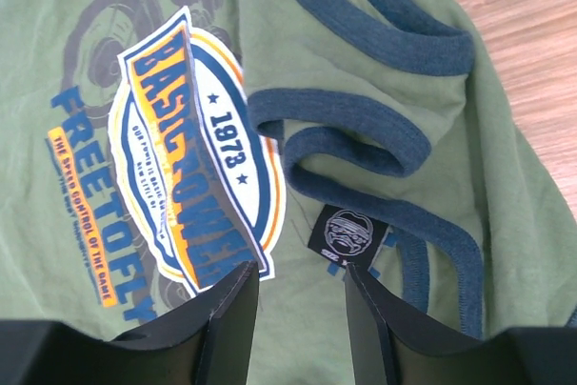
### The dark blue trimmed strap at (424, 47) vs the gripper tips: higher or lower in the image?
Higher.

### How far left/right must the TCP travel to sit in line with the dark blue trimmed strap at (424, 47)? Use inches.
Right 2.3 in.

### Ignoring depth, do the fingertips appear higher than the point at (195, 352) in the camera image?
Yes.

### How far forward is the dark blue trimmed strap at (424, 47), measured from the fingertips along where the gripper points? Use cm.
9.4 cm.

